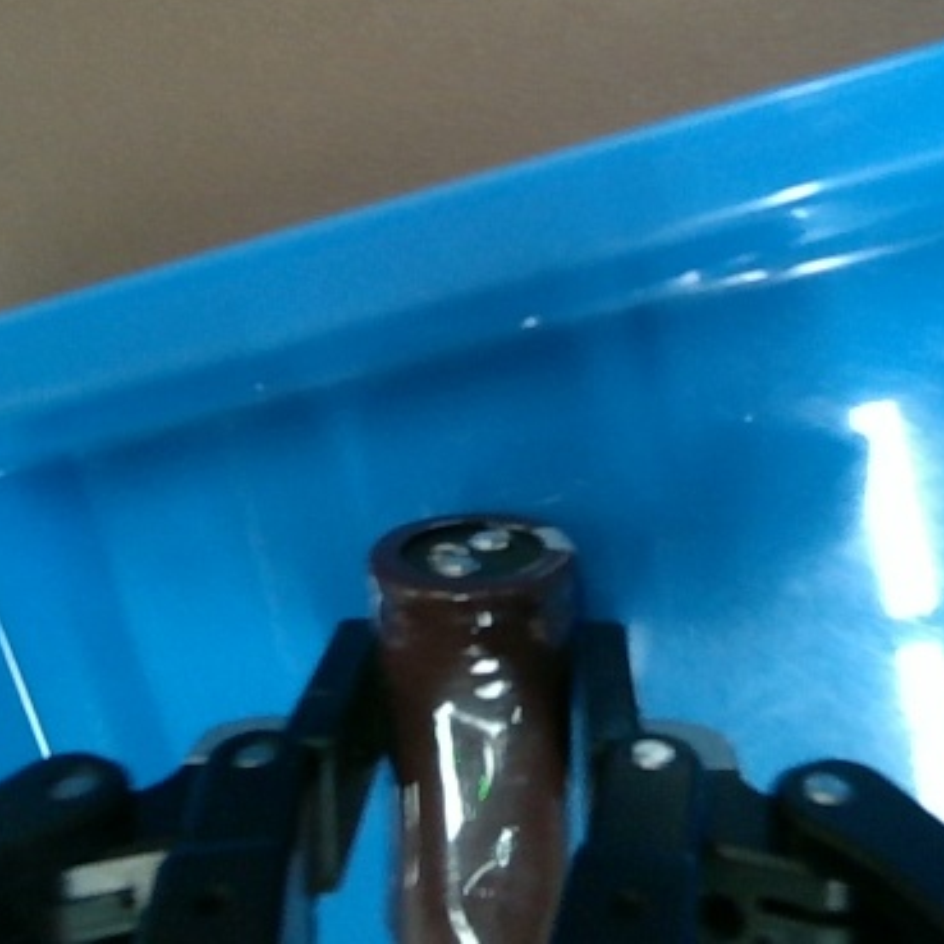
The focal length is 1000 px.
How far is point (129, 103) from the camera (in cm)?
15.3
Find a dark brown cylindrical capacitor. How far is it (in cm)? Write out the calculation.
Position in the image: (472, 592)
Edges: (395, 729), (566, 729)
Apparent span = 566 − 395 = 171 px
Real span ≈ 2.4 cm
Depth = focal length × real span ÷ apparent span = 1000 × 2.4 ÷ 171 = 14.0 cm
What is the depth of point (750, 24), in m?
0.140
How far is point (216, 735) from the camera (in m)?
0.123
